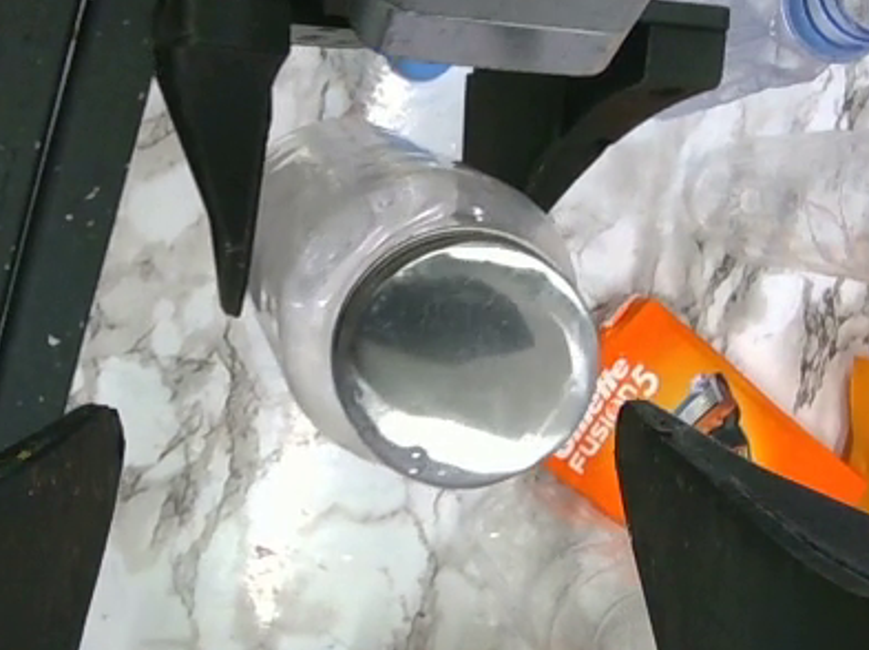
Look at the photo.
[request] in this photo, which way does the orange snack pack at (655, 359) have to slide to end up at the metal lid: right or left?
[reply] Left
[request] Quick one: is the orange snack pack closer to the lens than the metal lid, or farther?
[reply] Farther
